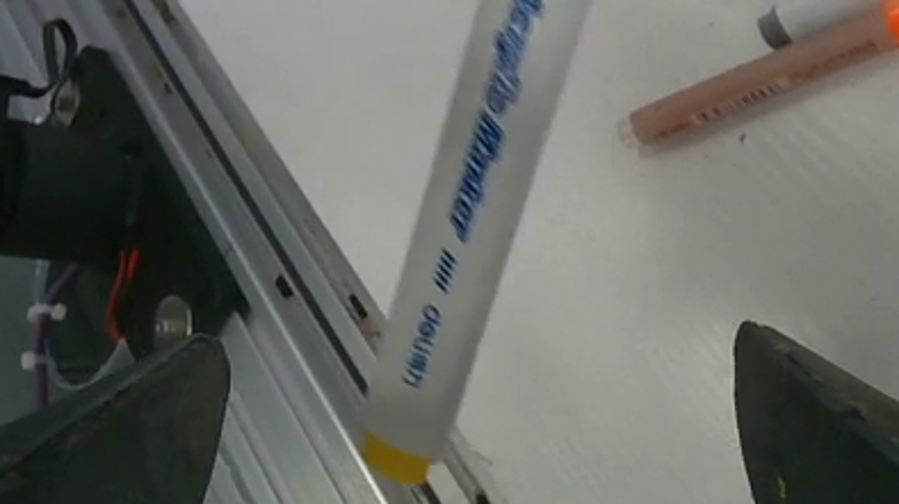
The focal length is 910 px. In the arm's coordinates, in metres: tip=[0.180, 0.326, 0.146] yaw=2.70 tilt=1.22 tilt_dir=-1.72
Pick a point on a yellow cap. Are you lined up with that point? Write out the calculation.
Yellow cap: at (395, 461)
Where the gripper would land if lowered straight down: (763, 389)
Error right in the image ≈ 0.005 m, after correcting for the viewing angle (in raw pixels, the point is left of the landing spot)
Error up in the image ≈ -0.018 m
Image right, in the arm's axes = (cos(yaw), sin(yaw)) = (cos(2.70), sin(2.70)) = (-0.904, 0.427)
Image up, in the arm's axes = (-sin(yaw), cos(yaw)) = (-0.427, -0.904)
Move = error right * image right + error up * image up = 0.005 * (-0.904, 0.427) + (-0.018) * (-0.427, -0.904) = (0.003, 0.018) m
New position = tip + move = (0.180, 0.326) + (0.003, 0.018) = (0.183, 0.344) m
Distance to move = sqrt(0.003^2 + 0.018^2) = 0.018 m
Lined up (within 0.02 m)? 0.018 < 0.02, so yes
